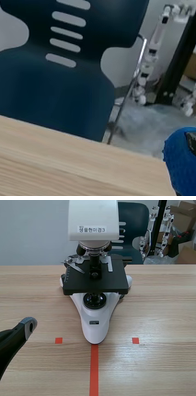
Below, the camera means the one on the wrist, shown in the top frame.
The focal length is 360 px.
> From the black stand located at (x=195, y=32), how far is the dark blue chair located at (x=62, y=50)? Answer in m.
0.68
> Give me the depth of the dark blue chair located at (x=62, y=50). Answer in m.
1.26
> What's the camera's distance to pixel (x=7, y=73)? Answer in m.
1.15
